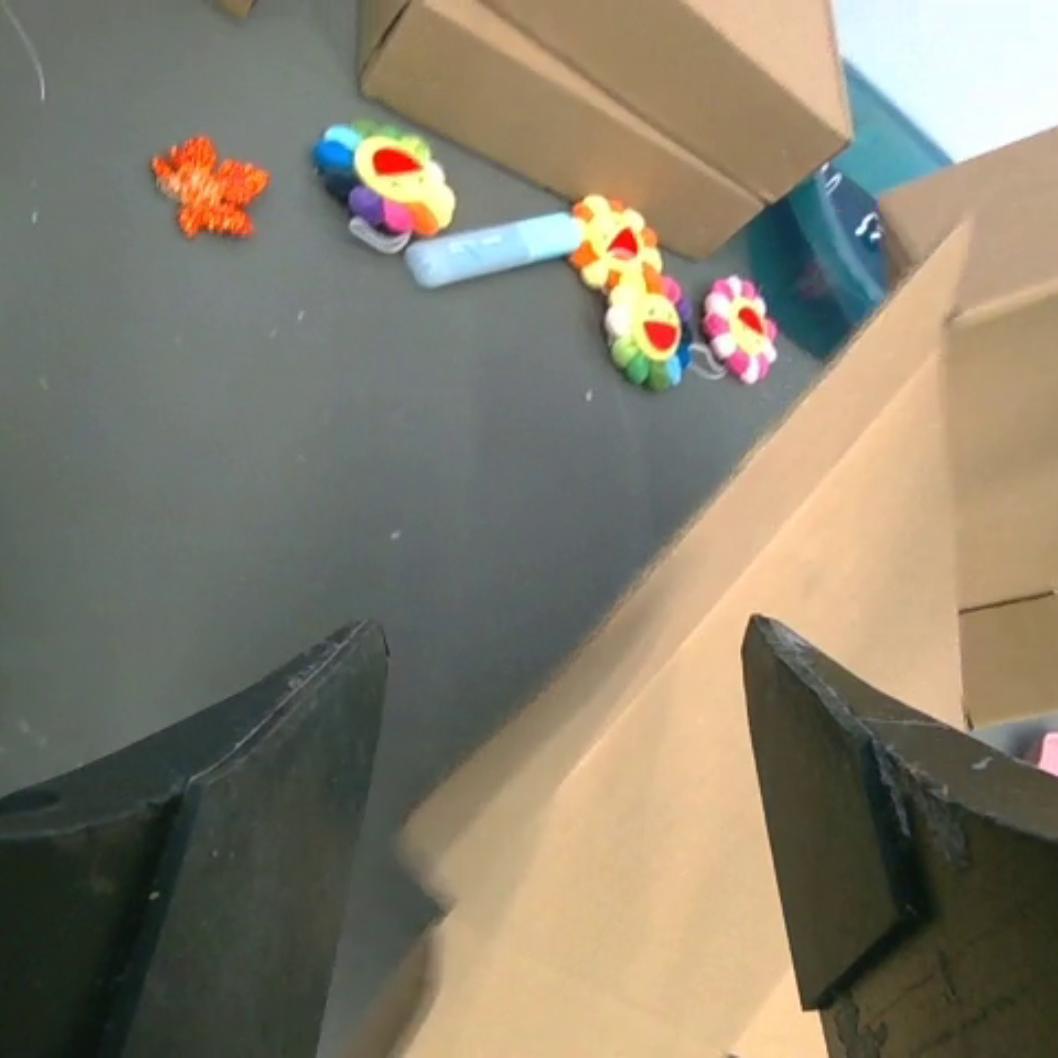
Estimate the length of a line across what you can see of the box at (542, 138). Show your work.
Real span ≈ 6.2 cm
Edge pixels: (523, 174), (576, 76)
Span in pixels = √((576 − 523)² + (174 − 76)²) = 111 px
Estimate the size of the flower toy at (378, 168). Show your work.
Real span ≈ 6.4 cm
Edge pixels: (353, 124), (417, 235)
Span in pixels = √((417 − 353)² + (235 − 124)²) = 128 px
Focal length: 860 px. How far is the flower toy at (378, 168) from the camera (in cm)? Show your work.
Depth = focal length × real span / span in pixels = 860 × 6.4 / 128 = 43.0 cm
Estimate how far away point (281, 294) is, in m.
0.377
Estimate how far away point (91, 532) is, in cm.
29.7
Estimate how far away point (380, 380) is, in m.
0.396
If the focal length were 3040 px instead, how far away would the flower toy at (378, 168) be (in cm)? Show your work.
Depth = focal length × real span / span in pixels = 3040 × 6.4 / 128 = 152.0 cm
